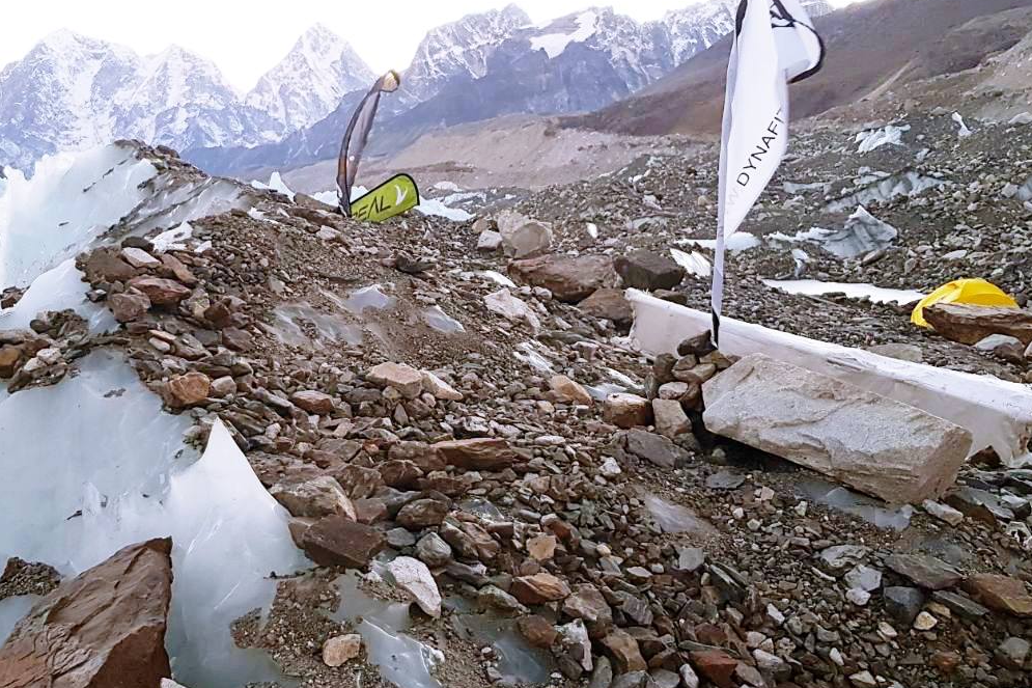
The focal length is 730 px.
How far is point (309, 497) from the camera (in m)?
2.254
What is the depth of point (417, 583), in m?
2.043
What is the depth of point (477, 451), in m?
2.736
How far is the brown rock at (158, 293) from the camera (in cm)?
332.4
